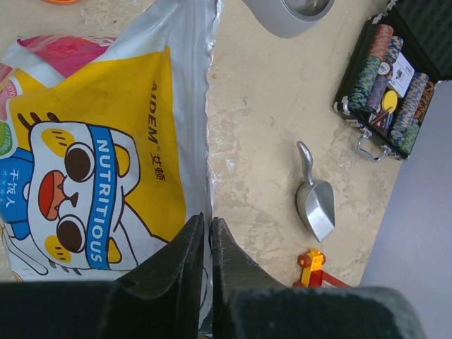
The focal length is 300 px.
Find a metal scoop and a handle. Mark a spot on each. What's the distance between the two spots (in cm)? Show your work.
Metal scoop: at (313, 193), depth ~ 58.2 cm
Handle: at (304, 151), depth ~ 52.7 cm
Difference in the image plane ~ 8.4 cm
Depth difference = 58.2 - 52.7 = 5.5 cm
Distance = sqrt(difference in the image plane**2 + depth difference**2) = sqrt(8.4**2 + 5.5**2) = 10.0 cm
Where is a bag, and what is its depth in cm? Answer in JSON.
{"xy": [95, 162], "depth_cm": 19.2}
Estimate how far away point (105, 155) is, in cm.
18.9
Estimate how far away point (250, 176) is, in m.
0.53
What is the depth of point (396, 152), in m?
0.72
